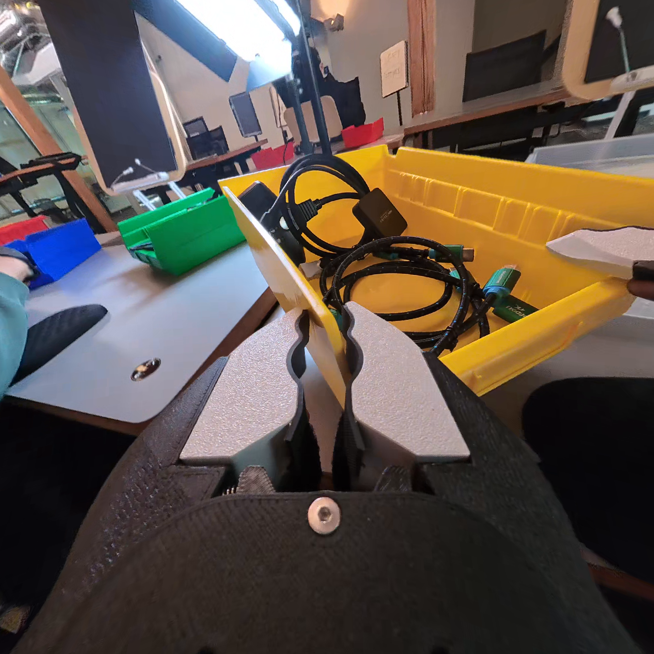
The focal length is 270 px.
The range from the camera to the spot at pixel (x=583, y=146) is 40 centimeters.
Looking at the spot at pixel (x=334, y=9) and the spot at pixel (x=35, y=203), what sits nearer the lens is the spot at pixel (x=35, y=203).
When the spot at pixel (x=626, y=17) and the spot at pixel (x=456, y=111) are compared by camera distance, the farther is the spot at pixel (x=456, y=111).
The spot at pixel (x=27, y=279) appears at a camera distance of 47 centimeters.
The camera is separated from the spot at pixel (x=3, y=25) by 303 centimeters.
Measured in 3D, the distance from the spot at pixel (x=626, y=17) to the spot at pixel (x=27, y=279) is 99 centimeters.
